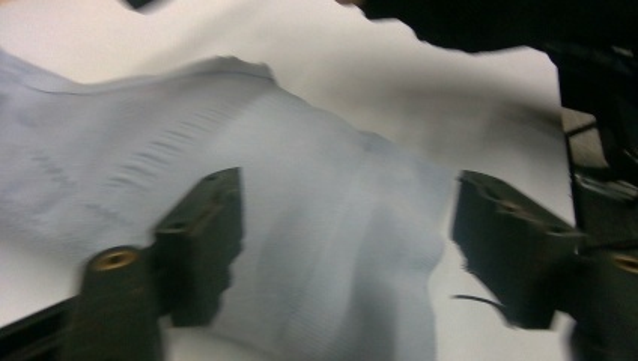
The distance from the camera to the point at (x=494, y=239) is 81 millimeters.
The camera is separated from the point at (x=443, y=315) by 165 millimeters.
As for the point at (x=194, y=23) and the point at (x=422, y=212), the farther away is the point at (x=194, y=23).
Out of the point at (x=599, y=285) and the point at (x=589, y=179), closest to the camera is the point at (x=599, y=285).
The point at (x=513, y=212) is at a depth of 77 millimeters.
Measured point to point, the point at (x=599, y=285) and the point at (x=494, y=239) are 22 millimeters apart.
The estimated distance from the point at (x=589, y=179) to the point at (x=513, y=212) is 1300 millimeters.
